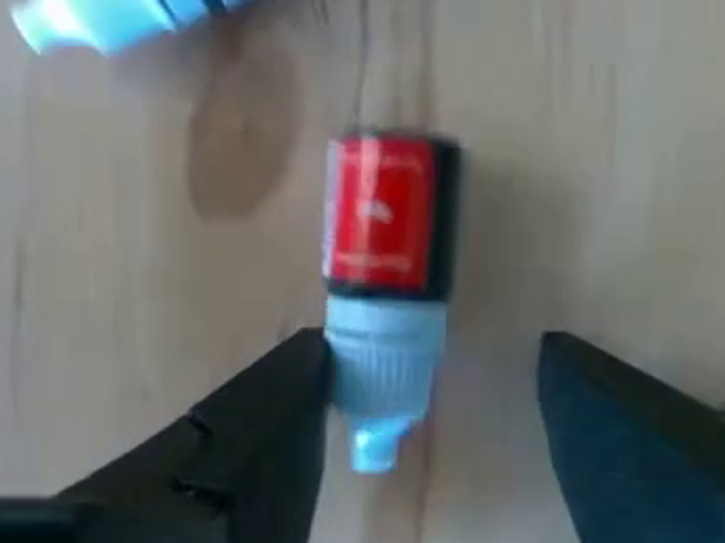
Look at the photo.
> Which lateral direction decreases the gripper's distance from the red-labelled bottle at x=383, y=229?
Left.
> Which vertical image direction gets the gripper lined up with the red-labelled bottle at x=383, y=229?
Up.
